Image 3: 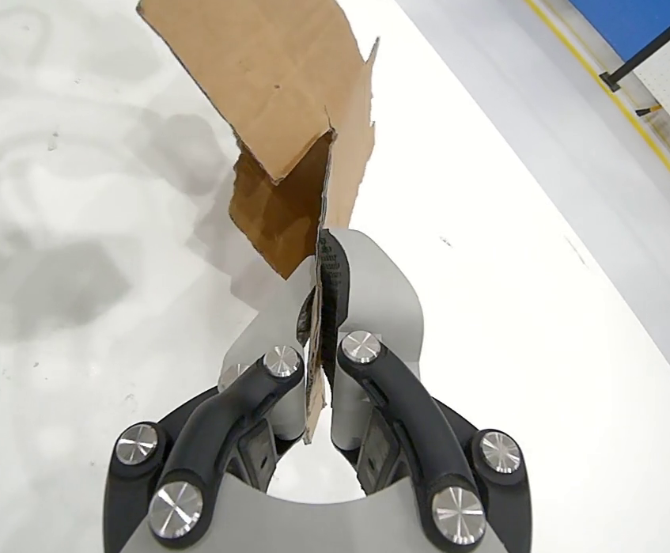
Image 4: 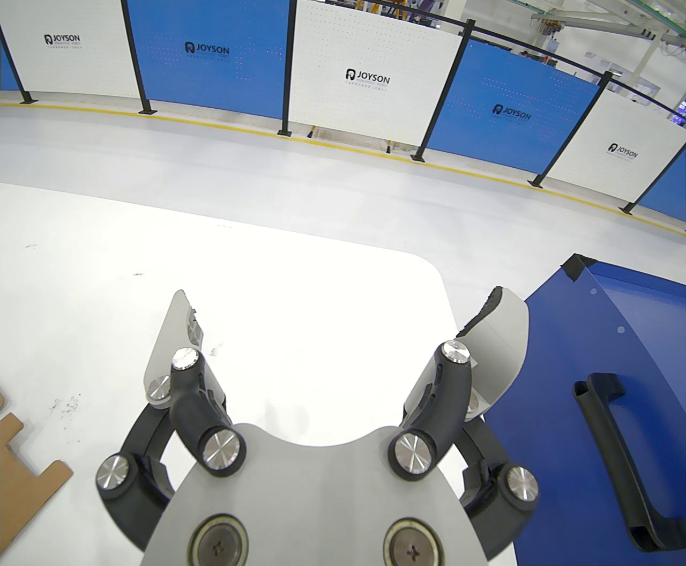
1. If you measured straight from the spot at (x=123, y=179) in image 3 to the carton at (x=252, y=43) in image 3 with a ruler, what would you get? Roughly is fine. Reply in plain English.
A string stretched from the spot at (x=123, y=179) in image 3 to the carton at (x=252, y=43) in image 3 would measure 121 millimeters.
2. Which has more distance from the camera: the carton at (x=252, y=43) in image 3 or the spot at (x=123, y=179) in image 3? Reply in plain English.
Between the carton at (x=252, y=43) in image 3 and the spot at (x=123, y=179) in image 3, the one that lies farther from the camera is the spot at (x=123, y=179) in image 3.
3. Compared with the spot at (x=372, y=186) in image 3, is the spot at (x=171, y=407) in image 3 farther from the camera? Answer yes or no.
No
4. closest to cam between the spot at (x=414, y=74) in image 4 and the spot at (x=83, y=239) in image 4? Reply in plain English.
Between the spot at (x=414, y=74) in image 4 and the spot at (x=83, y=239) in image 4, the lens is nearest to the spot at (x=83, y=239) in image 4.
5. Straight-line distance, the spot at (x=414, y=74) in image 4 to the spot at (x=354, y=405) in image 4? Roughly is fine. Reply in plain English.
In the real scene, the spot at (x=414, y=74) in image 4 and the spot at (x=354, y=405) in image 4 are separated by 2769 millimeters, point to point.
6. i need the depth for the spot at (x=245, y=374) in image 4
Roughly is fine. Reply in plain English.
Relative to the camera, the spot at (x=245, y=374) in image 4 sits at a depth of 270 millimeters.
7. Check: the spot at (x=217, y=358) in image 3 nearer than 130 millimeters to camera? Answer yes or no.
No
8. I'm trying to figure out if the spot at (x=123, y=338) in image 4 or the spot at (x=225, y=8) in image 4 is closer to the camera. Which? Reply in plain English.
Of the spot at (x=123, y=338) in image 4 and the spot at (x=225, y=8) in image 4, the shallower in depth is the spot at (x=123, y=338) in image 4.
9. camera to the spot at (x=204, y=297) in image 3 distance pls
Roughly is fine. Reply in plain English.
The spot at (x=204, y=297) in image 3 appears at a camera distance of 208 millimeters.
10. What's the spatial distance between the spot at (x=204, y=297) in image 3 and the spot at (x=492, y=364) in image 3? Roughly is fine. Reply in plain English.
From the spot at (x=204, y=297) in image 3 to the spot at (x=492, y=364) in image 3 it is 195 millimeters.
